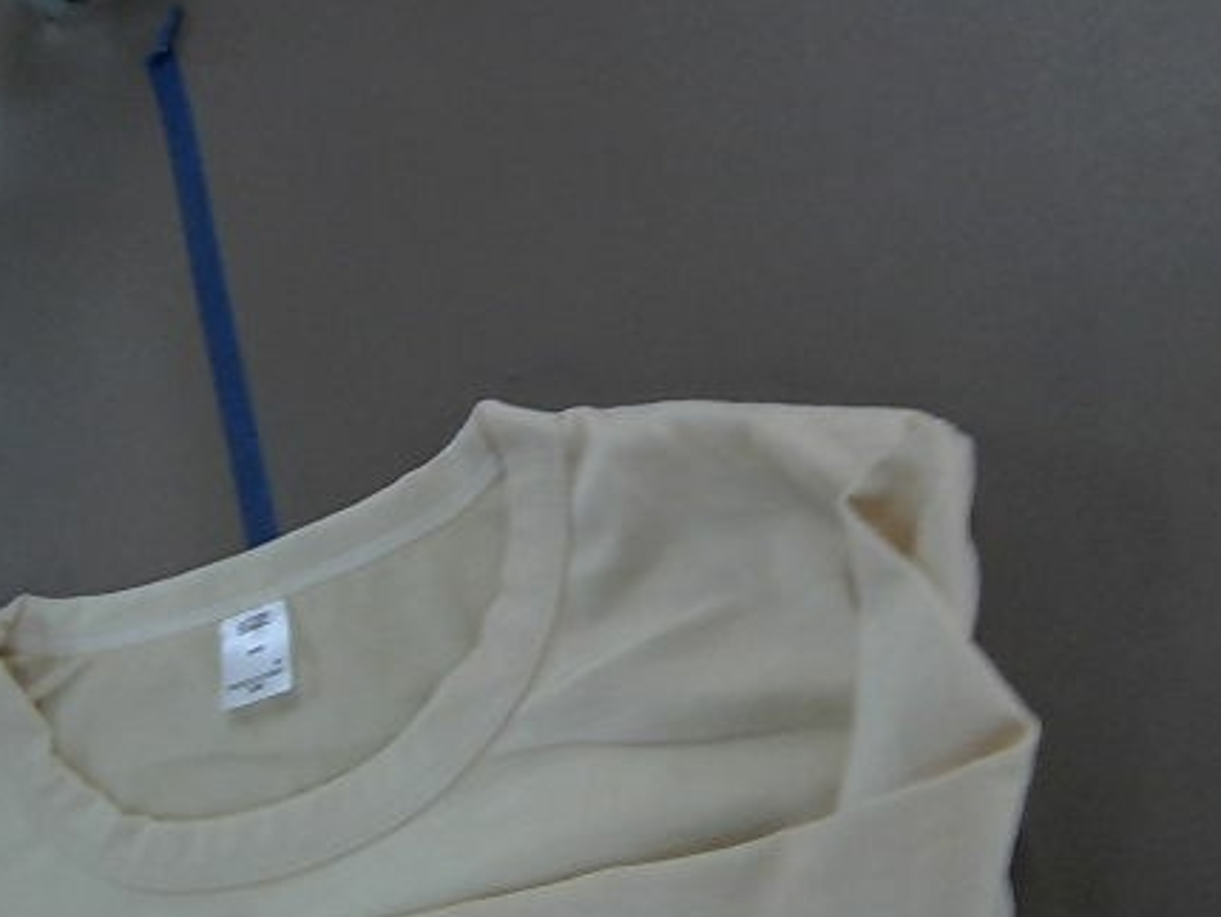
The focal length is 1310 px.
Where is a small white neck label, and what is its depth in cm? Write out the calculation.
Position in the image: (256, 640)
Endpoints: (250, 610), (257, 701)
Span in pixels = √((257 − 250)² + (701 − 610)²) = 91 px
Actual span ≈ 2.4 cm
Depth = focal length × actual span / span in pixels = 1310 × 2.4 / 91 = 34.5 cm
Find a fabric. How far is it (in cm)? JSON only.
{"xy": [617, 824], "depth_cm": 30.0}
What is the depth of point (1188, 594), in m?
0.269
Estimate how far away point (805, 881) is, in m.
0.269
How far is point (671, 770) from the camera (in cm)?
29.8
